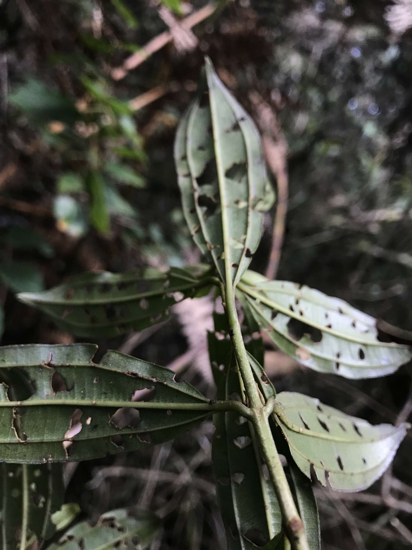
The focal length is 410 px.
Input: How wide does the hand have to open to take the lance-shaped leaf at x=222, y=178 (centimetres)?
Output: 4.4 cm
Input: real length of the lance-shaped leaf at x=222, y=178 (centimetres)?
Output: 11.4 cm
